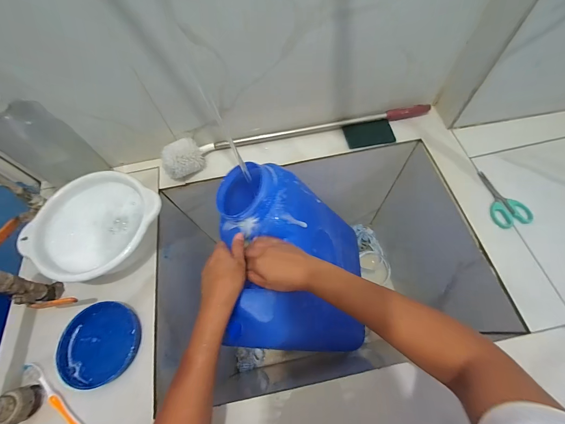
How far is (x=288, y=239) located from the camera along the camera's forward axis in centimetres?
47.3

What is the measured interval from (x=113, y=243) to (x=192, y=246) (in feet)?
0.65

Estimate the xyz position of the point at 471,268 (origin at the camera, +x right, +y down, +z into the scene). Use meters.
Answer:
(0.365, 0.109, 0.524)

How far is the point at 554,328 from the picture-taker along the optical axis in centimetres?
42.0

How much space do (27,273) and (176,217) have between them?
27.9 cm

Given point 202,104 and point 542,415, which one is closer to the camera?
point 542,415

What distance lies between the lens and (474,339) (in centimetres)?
29.7

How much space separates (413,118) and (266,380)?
0.76m

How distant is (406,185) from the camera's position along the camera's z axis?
27.52 inches

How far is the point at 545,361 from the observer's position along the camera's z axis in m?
0.40

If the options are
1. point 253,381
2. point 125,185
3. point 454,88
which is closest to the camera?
point 125,185

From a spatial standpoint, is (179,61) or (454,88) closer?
(179,61)

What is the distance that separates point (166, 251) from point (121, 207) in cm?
12.3

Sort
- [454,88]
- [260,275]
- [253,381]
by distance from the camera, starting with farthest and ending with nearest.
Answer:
1. [253,381]
2. [454,88]
3. [260,275]

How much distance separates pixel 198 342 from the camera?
334 mm

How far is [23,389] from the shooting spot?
414 mm

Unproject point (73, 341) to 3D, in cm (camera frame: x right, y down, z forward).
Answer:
(-34.6, 21.5, 45.0)

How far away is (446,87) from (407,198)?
26.8cm

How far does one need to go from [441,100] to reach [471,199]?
237 millimetres

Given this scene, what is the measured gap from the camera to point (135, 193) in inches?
19.91

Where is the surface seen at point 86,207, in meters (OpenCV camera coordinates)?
(-0.356, -0.009, 0.492)

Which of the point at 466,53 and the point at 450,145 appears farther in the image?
the point at 450,145

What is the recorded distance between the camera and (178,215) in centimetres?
63.4
